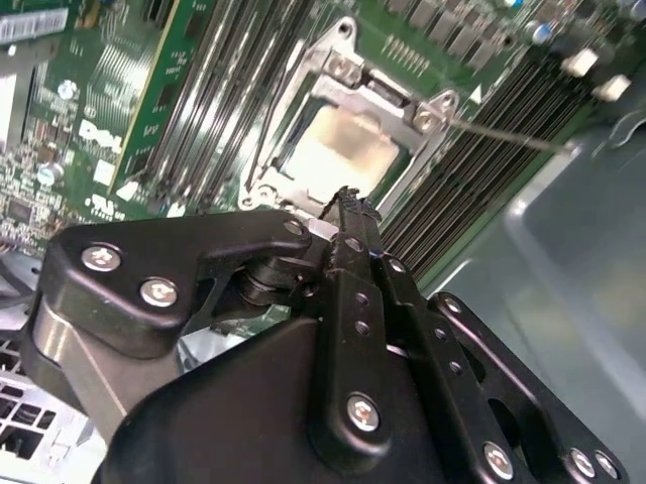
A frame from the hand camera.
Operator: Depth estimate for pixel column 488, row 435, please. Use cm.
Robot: 6.9 centimetres.
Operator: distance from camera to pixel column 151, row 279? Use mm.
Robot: 71 millimetres.
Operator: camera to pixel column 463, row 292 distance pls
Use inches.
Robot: 8.5 inches.
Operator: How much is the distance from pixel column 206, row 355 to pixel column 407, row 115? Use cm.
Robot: 21.5 centimetres.
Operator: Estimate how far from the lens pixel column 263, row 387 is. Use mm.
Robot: 66 millimetres.
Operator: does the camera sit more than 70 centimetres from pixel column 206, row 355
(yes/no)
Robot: No.
